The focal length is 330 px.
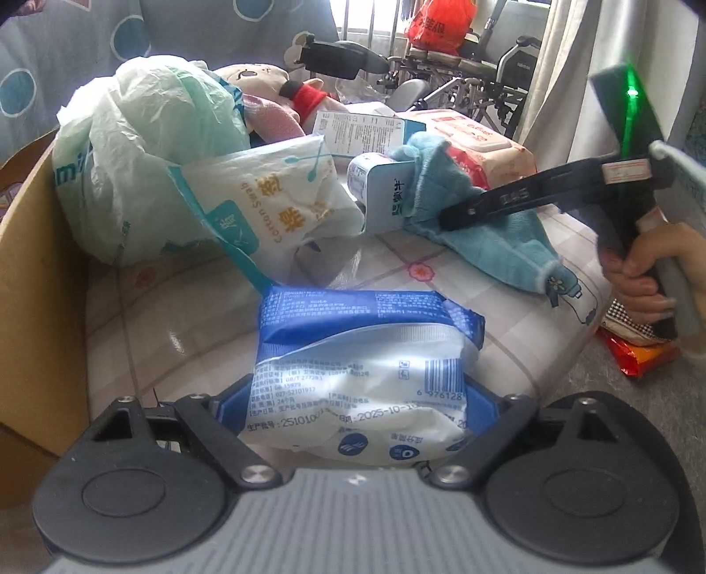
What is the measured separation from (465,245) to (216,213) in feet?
0.633

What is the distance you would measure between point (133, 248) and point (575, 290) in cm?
36.8

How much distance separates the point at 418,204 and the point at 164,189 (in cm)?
19.5

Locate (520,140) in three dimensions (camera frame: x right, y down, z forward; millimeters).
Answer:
(552, -537, 907)

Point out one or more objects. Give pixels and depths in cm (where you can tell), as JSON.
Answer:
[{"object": "teal cloth", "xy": [497, 238], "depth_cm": 24.4}, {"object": "wheelchair", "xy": [463, 75]}, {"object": "patterned table cover", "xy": [185, 317], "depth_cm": 22.2}, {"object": "blue-grey box", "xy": [384, 199], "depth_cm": 26.6}, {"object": "green plastic bag", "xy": [150, 146], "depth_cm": 16.2}, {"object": "cotton swab bag", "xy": [269, 203], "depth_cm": 20.2}]

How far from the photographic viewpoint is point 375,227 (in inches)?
11.05

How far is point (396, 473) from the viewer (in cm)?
6.2

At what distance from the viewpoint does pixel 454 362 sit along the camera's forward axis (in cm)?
12.1

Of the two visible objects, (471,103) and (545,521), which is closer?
(545,521)

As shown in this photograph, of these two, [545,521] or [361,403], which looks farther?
[361,403]

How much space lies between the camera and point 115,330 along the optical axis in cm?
21.1

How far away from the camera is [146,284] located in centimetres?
24.0

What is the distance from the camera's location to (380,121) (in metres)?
0.360

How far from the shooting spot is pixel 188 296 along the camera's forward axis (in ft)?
0.766

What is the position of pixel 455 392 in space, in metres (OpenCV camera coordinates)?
(0.037, 0.034, 0.115)

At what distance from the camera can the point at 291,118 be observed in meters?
0.284

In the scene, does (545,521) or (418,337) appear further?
(418,337)

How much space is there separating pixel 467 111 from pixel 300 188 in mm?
1003
